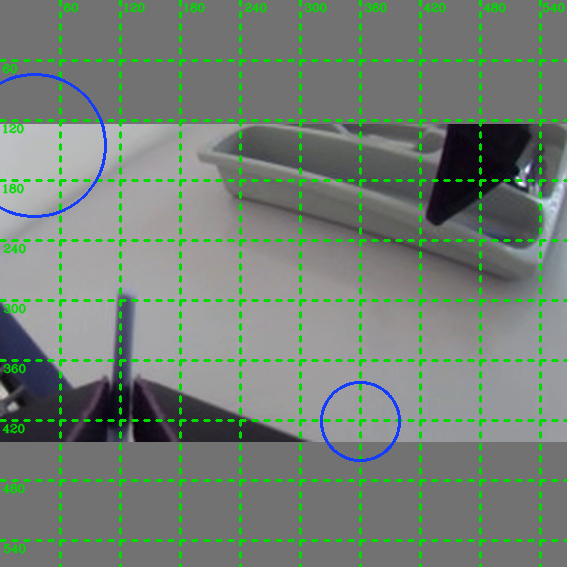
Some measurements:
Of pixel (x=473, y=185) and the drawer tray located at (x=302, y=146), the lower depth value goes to pixel (x=473, y=185).
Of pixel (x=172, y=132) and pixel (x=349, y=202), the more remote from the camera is pixel (x=172, y=132).
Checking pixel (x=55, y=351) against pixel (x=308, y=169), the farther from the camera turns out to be pixel (x=308, y=169).
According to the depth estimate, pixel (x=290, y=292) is 14.0 inches from the camera.
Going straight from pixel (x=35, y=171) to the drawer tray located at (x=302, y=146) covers 14.6 inches.
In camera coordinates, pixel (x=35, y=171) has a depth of 21.9 inches.
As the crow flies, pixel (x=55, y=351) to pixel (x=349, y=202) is 10.8 inches.
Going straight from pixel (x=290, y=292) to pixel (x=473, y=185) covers 6.3 inches.
